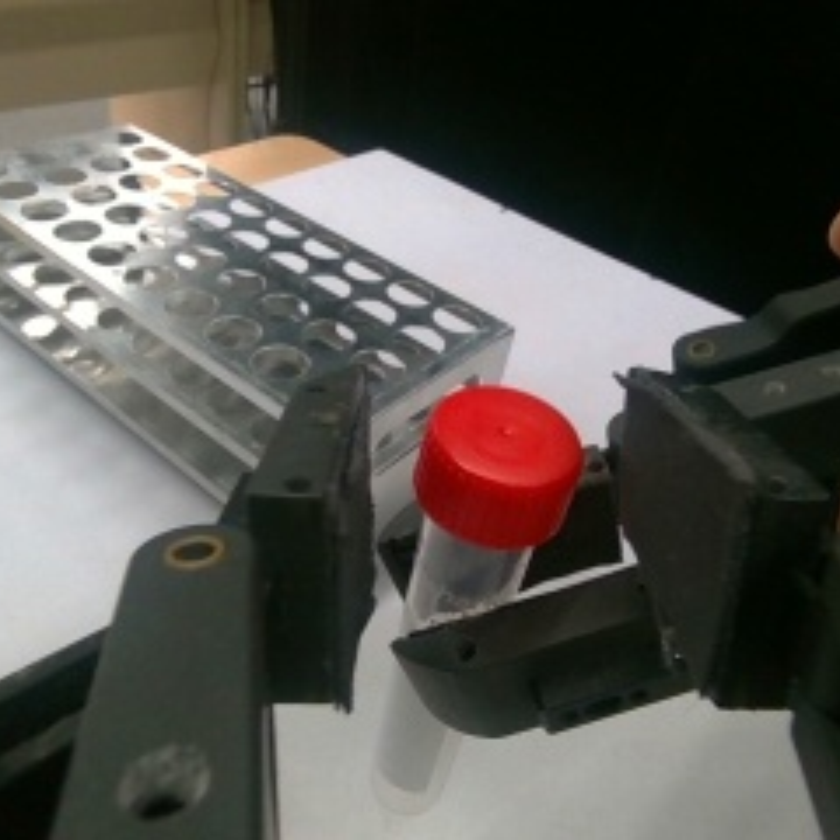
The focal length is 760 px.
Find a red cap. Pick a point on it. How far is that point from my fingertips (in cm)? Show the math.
Where the fingertips would meet: pixel (487, 433), depth ≈ 11.2 cm
Red cap: pixel (495, 463), depth ≈ 9.3 cm
Forward = object depth − fingertip depth = 9.3 − 11.2 = -1.9 cm
Right of the fingertips ≈ -0.1 cm
Down from the fingertips ≈ 0.3 cm
Distance = √(forward² + right² + down²) = √((-1.9)² + (-0.1)² + 0.3²) = 1.9 cm
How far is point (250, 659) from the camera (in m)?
0.059
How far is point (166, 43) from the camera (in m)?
1.603
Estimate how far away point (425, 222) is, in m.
0.522
